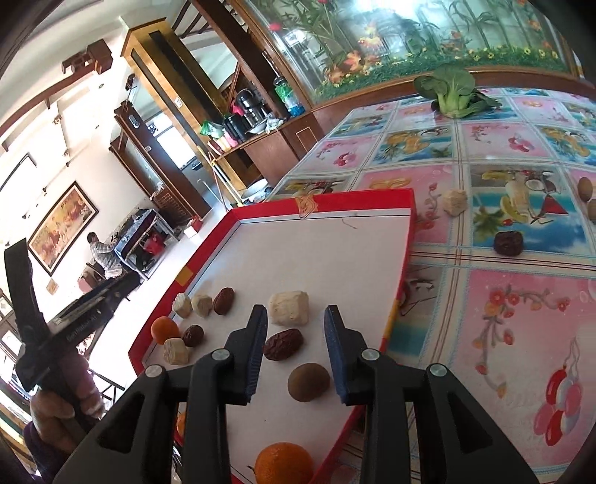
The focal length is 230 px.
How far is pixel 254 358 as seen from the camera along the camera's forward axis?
0.268ft

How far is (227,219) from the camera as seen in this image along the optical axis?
325mm

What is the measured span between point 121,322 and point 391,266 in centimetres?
348.7

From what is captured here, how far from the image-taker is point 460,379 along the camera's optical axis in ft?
0.284

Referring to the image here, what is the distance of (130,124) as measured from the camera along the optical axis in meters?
2.383

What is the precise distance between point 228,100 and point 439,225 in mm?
2161

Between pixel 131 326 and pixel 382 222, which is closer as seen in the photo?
pixel 382 222

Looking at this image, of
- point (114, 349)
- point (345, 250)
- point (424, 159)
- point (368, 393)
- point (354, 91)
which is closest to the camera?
point (368, 393)

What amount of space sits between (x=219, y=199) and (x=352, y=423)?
3943mm

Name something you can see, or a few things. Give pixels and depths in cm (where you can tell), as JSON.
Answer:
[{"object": "brown round fruit", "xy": [309, 382], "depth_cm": 11.6}, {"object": "green vegetable", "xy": [453, 91], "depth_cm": 24.3}, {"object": "dark date", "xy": [507, 243]}, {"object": "red-rimmed white tray", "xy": [358, 197], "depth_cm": 21.3}]

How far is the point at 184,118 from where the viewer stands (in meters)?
1.678

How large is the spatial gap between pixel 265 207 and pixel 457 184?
9.13 inches

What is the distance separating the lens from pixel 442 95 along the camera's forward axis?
0.260 meters

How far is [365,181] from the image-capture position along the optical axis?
10.82 inches

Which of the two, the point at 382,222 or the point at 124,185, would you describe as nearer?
the point at 382,222

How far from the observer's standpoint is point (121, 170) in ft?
11.465

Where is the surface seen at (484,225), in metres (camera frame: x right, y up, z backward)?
(0.154, 0.022, -0.140)

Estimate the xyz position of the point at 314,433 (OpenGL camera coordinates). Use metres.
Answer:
(0.011, -0.107, -0.103)
